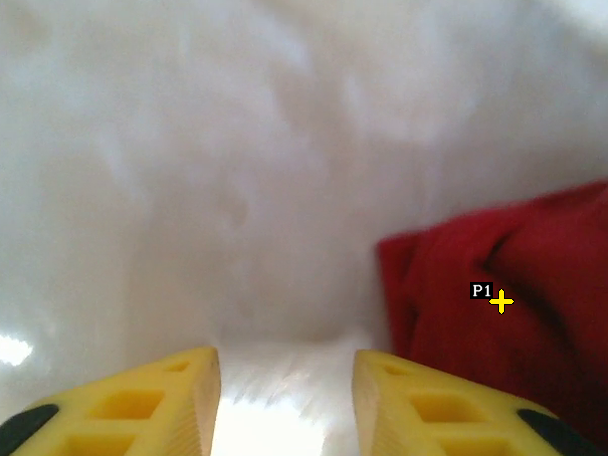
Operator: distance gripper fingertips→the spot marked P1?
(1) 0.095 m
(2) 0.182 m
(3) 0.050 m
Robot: (3)
